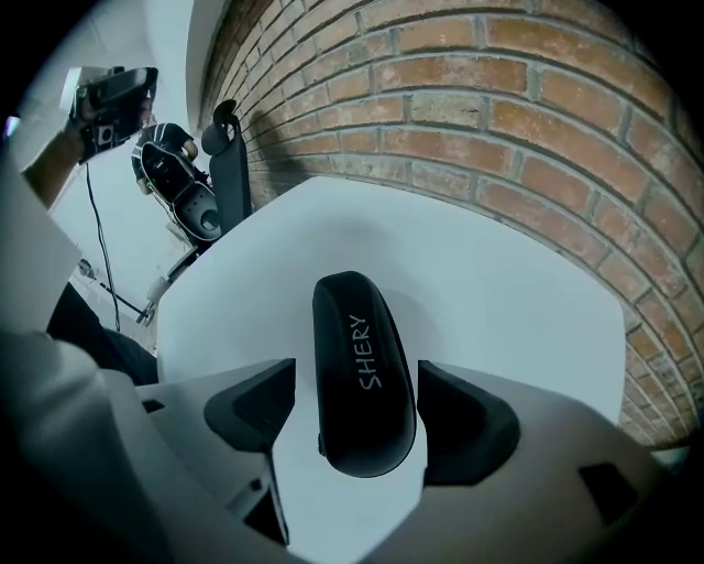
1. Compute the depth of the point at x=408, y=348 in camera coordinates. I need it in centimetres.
Around 15.8 cm.
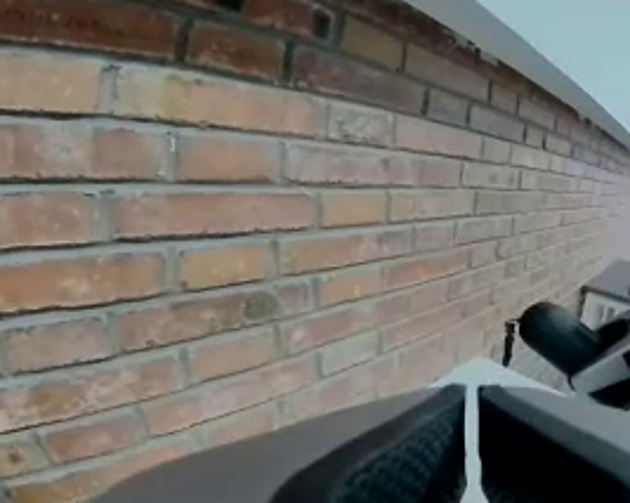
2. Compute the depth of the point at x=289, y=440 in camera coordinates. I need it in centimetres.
Around 8.8 cm.
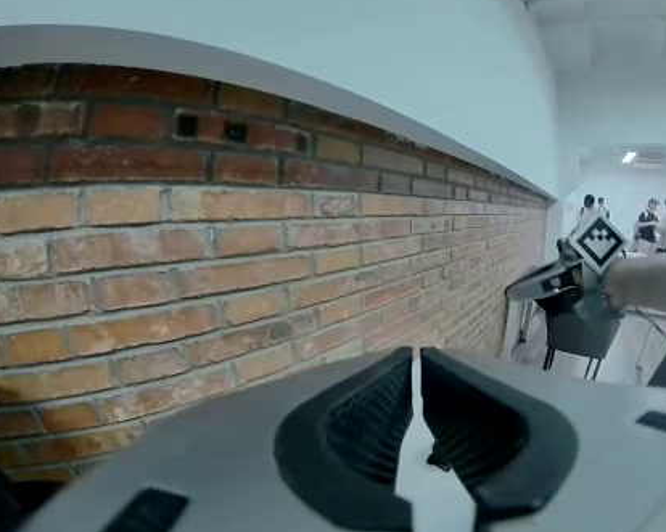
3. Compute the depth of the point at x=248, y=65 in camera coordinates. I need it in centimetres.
Around 24.5 cm.
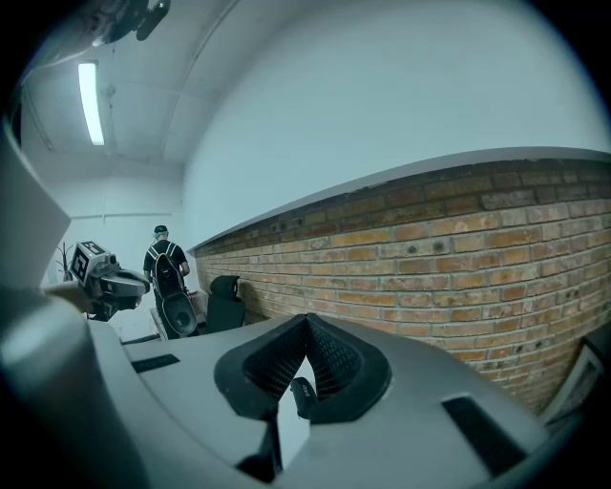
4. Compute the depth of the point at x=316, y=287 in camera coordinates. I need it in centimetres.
Around 65.9 cm.
